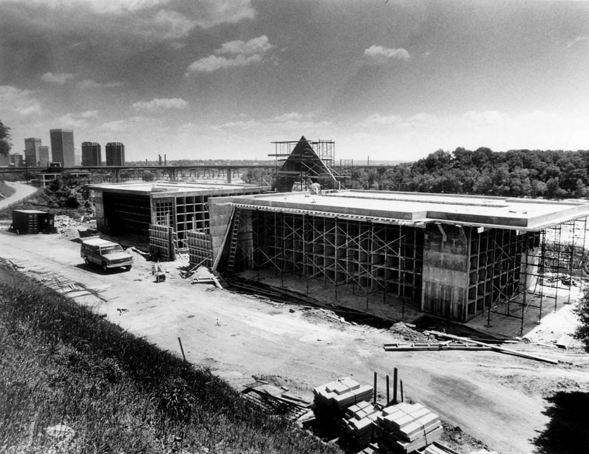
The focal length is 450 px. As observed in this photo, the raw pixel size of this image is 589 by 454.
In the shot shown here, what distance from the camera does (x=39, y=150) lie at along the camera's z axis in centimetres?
2711

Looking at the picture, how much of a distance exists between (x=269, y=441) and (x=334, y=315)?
1449 cm

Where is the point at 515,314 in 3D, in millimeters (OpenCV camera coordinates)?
(12552, 4967, 25484)

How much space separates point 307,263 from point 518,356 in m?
15.9

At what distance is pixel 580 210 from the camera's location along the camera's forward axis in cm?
2809

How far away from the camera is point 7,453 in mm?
8047

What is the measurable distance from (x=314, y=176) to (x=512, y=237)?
30617 mm

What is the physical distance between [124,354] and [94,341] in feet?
3.70

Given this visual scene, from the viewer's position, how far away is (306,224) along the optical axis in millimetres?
32625

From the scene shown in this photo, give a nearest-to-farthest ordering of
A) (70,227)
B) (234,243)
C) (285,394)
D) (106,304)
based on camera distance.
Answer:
1. (285,394)
2. (106,304)
3. (234,243)
4. (70,227)

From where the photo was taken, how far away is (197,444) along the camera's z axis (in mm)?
10516

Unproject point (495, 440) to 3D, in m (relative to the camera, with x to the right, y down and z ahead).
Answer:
(6.16, 6.53, 13.72)

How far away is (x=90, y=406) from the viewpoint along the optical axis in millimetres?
10500

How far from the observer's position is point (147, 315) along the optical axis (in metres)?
25.0

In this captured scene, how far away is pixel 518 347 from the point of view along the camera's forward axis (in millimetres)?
20859

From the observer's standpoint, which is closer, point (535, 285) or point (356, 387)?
point (356, 387)

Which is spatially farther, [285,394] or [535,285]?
[535,285]

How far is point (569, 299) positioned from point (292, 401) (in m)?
21.3

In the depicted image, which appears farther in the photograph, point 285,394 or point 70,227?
point 70,227

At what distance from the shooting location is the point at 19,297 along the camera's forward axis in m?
16.9

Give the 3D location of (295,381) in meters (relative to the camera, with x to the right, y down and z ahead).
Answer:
(0.06, 5.97, 17.38)

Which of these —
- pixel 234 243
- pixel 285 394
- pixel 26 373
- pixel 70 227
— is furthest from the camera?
pixel 70 227

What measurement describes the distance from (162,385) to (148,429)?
2.13 m
